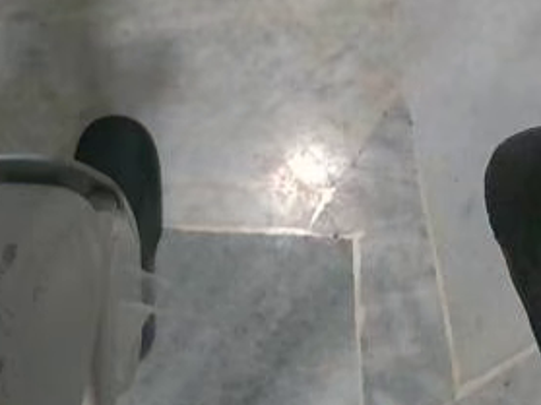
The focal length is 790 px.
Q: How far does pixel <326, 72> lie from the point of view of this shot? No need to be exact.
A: 25 in
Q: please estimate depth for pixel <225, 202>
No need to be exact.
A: 25 in
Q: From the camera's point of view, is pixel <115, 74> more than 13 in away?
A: Yes
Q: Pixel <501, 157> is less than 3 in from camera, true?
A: No
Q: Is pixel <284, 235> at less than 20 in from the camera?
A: No
